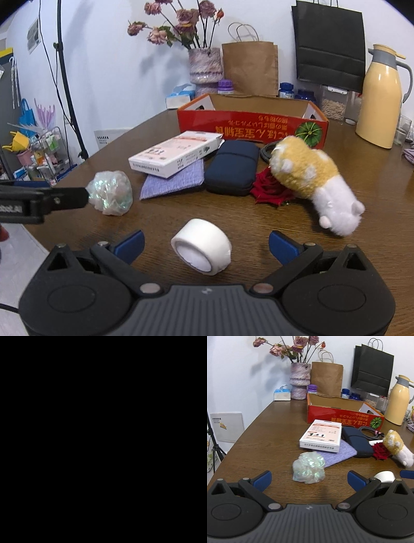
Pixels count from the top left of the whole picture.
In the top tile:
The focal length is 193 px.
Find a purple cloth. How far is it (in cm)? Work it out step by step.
Location: (171, 181)
Endpoints: (142, 187), (204, 171)
Span in pixels = sqrt((204 - 142)^2 + (187 - 171)^2) = 64 px
True span: about 9.7 cm
Depth = focal length * true span / span in pixels = 193 * 9.7 / 64 = 29.3 cm
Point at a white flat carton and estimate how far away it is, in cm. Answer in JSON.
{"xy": [176, 153], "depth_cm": 28.9}
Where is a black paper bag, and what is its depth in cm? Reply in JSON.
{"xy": [331, 43], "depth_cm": 40.6}
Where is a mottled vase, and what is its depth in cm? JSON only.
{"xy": [205, 68], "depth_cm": 61.6}
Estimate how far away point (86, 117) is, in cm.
113.6
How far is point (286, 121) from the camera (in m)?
0.341
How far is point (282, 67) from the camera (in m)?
0.613
